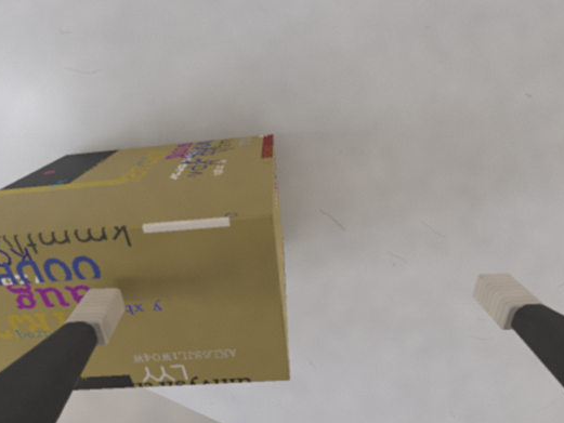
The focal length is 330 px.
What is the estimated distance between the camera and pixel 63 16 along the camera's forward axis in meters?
0.155

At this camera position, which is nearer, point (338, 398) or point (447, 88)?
point (447, 88)

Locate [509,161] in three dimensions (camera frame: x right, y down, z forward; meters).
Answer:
(0.126, -0.028, 0.194)

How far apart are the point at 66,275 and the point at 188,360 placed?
0.052 metres

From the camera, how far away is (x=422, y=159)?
0.630ft

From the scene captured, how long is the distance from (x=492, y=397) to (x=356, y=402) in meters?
0.109

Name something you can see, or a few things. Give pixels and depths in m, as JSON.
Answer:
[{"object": "box", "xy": [135, 241], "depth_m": 0.098}]

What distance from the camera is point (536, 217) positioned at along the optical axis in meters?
0.211

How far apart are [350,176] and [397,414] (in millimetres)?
225

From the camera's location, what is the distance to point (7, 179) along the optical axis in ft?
0.624

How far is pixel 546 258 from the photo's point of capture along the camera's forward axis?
224mm

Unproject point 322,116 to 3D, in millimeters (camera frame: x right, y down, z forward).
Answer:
(21, -51, 180)

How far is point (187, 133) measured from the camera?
0.182 meters

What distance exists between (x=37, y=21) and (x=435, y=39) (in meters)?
0.194

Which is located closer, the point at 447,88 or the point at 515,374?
the point at 447,88

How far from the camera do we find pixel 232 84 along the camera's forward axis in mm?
171

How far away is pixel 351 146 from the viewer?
0.188 m
